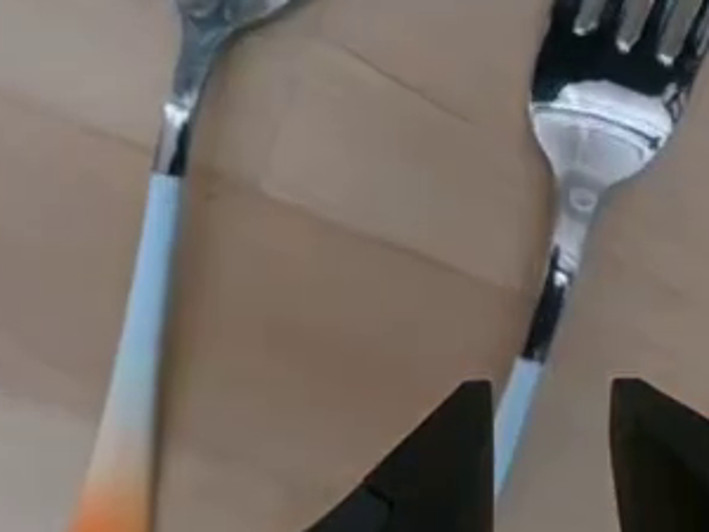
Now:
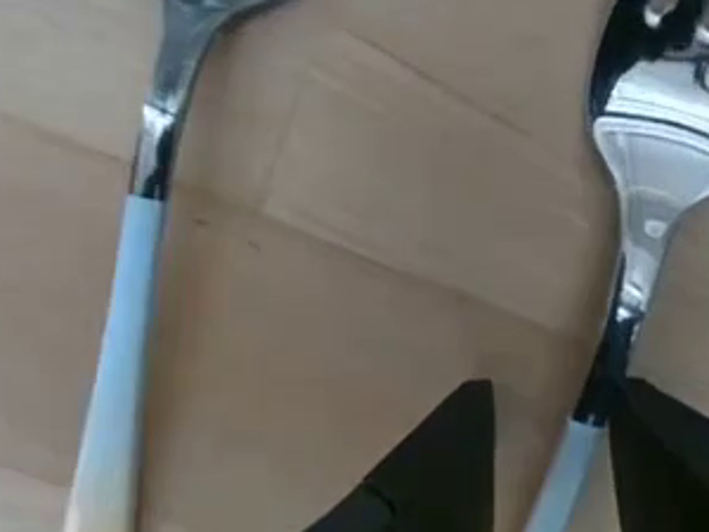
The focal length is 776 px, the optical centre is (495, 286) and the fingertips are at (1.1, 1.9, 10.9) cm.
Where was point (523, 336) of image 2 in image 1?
[476, 291]
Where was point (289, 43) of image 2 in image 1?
[281, 50]
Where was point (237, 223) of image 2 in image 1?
[241, 198]
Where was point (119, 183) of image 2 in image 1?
[144, 166]
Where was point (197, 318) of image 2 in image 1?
[207, 276]
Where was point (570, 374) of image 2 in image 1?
[516, 322]
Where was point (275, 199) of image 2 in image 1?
[270, 178]
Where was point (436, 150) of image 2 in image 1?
[402, 138]
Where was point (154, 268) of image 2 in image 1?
[174, 236]
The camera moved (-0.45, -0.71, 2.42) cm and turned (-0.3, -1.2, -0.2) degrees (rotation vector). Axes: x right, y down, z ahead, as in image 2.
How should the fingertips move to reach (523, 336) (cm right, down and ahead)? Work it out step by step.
Same point in image 1: (476, 291)
Lens distortion: small
With the camera's turn undone = (476, 291) rotated by (0.3, 1.2, 0.2) degrees = (492, 287)
Shift in y = 287 - 336 = -49 px
Pixels from centre = 287 - 286 = 1 px
Depth = (focal length * move down - pixels from centre * move ahead) / shift = (776 * (-0.71) - 1 * 2.42) / (-49) = (-550.96 - 2.42) / (-49) = -553.38 / (-49) = 11.3 cm
Right of the camera = (x - centre x) * depth / focal length = (523 - 495) * 11.3 / 776 = 0.4 cm
Down from the camera = (y - centre y) * depth / focal length = (336 - 286) * 11.3 / 776 = 0.7 cm
Offset = (right, down, depth) - fingertips = (0.4, 0.7, 11.3) - (1.1, 1.9, 10.9) = (-0.7, -1.2, 0.4) cm
Between the fingers? maybe
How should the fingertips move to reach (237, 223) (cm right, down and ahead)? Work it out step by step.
Same point in image 1: (241, 198)
Lens distortion: small
With the camera's turn undone = (241, 198) rotated by (0.3, 1.2, 0.2) degrees = (259, 194)
Shift in y = 194 - 223 = -29 px
Pixels from centre = 194 - 286 = -92 px
Depth = (focal length * move down - pixels from centre * move ahead) / shift = (776 * (-0.71) - (-92) * 2.42) / (-29) = (-550.96 - (-222.64)) / (-29) = -328.32 / (-29) = 11.3 cm
Right of the camera = (x - centre x) * depth / focal length = (237 - 495) * 11.3 / 776 = -3.8 cm
Down from the camera = (y - centre y) * depth / focal length = (223 - 286) * 11.3 / 776 = -0.9 cm
Offset = (right, down, depth) - fingertips = (-3.8, -0.9, 11.3) - (1.1, 1.9, 10.9) = (-4.9, -2.8, 0.4) cm
Between the fingers? no
